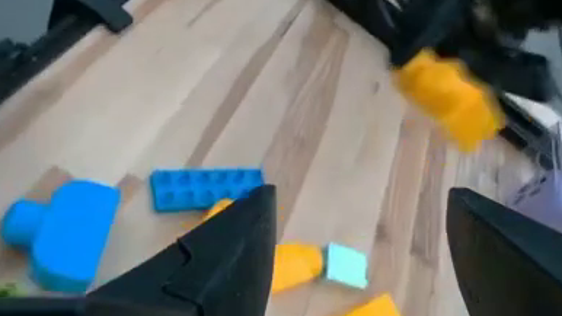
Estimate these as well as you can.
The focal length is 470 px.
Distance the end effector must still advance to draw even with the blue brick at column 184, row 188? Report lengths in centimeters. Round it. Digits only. 23
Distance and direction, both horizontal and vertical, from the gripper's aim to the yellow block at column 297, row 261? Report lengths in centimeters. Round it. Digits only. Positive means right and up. -3, -17
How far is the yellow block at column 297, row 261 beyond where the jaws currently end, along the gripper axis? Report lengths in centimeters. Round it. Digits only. 21
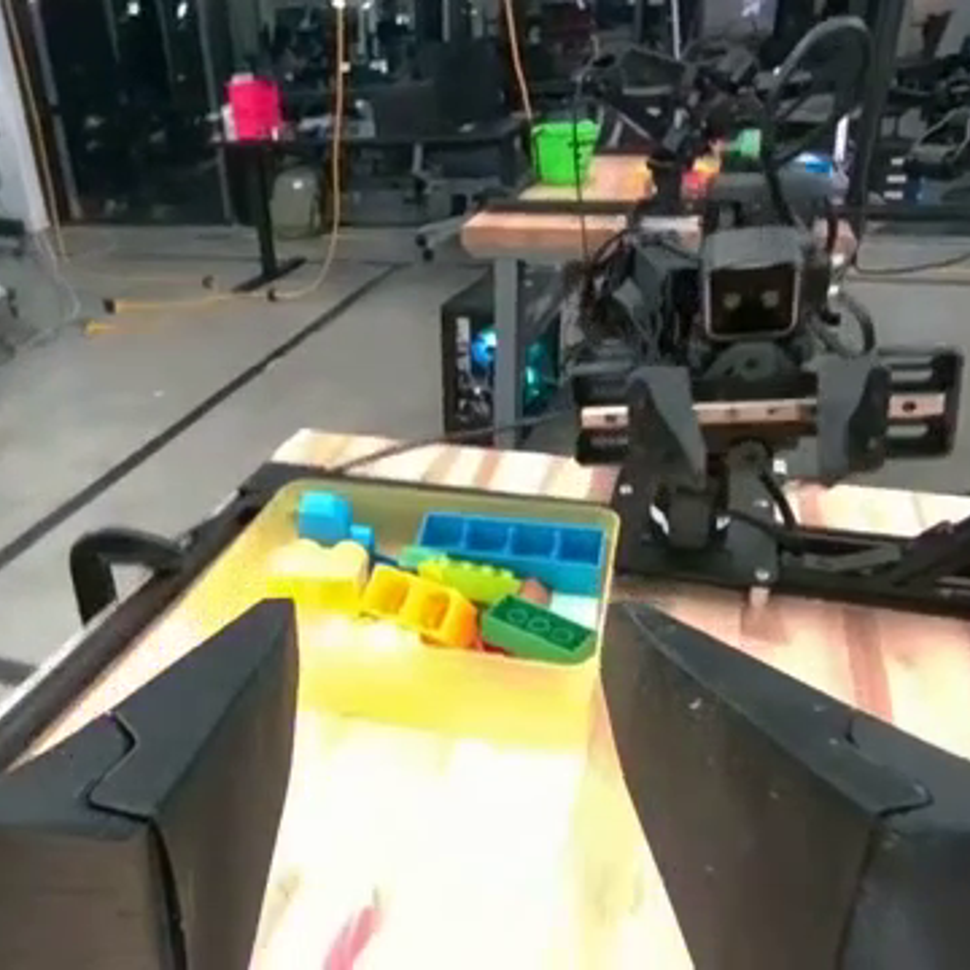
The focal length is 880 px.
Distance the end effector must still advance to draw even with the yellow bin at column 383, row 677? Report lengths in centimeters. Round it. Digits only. 35
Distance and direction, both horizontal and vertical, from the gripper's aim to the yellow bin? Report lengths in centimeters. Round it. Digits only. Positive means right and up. -1, -22
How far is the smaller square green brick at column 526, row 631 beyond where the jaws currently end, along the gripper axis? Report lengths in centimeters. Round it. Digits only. 37
